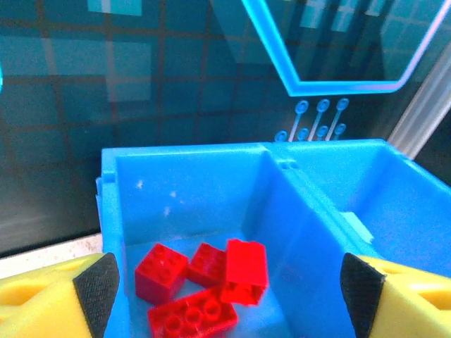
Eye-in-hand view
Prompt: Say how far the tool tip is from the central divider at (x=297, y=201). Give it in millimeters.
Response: Around 141 mm to the central divider at (x=297, y=201).

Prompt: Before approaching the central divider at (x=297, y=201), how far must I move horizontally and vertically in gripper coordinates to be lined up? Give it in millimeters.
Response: Move 54 mm to the right and 51 mm down.

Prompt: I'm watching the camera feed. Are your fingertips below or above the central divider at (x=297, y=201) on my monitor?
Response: In the photo, the fingertips are below the central divider at (x=297, y=201).

